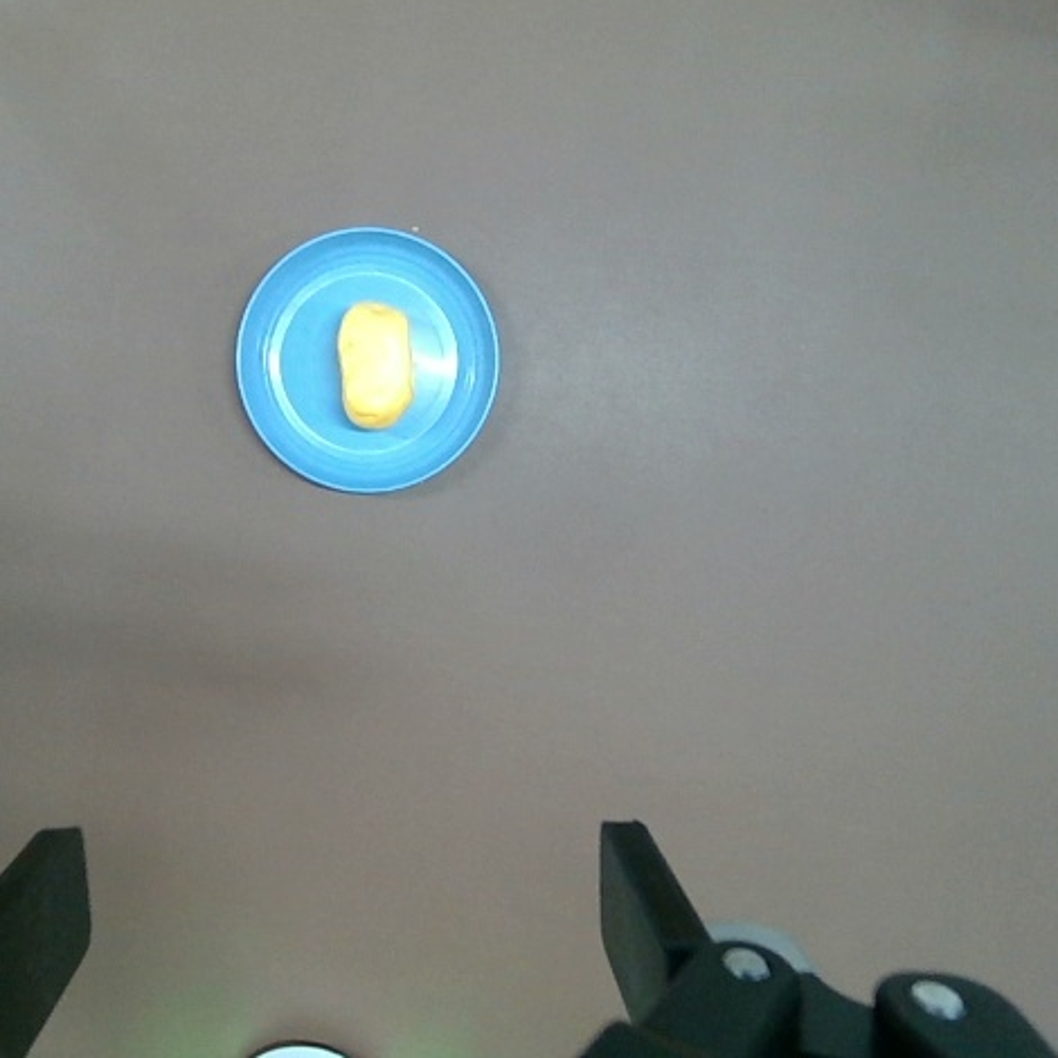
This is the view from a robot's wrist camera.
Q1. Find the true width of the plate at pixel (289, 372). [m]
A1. ~0.197 metres.

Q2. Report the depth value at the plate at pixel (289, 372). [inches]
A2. ~26.4 inches.

